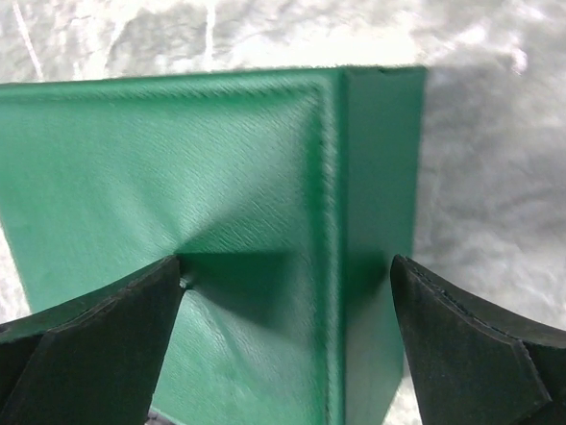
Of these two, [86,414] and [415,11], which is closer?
[86,414]

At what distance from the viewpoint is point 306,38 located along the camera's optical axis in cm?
18.3

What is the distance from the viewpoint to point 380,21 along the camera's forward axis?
16.3cm

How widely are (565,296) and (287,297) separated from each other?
12.5cm

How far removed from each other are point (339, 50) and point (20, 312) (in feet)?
1.894

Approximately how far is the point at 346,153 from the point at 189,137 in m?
0.053

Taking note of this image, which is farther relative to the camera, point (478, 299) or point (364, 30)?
point (364, 30)

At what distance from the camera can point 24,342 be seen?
68mm

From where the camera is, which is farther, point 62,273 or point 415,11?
point 62,273

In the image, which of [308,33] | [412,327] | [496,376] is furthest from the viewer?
[308,33]

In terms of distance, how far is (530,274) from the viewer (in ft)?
0.530

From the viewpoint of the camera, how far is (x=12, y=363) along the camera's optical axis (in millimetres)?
65

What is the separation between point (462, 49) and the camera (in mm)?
149

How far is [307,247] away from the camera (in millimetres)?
113

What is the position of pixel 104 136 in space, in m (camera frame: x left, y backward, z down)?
(0.068, -0.147, -0.029)

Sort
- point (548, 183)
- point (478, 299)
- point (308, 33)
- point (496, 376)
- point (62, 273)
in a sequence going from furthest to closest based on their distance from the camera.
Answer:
point (62, 273)
point (308, 33)
point (548, 183)
point (478, 299)
point (496, 376)

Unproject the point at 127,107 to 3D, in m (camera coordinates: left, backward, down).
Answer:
(0.054, -0.135, -0.037)

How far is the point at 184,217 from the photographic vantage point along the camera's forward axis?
0.138 metres

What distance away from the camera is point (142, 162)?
0.140 m

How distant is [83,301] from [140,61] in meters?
0.197

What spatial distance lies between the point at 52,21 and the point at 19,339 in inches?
11.69

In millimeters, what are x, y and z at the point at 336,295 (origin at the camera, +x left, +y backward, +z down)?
(-16, -114, 25)

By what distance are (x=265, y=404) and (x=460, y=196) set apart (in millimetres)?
122
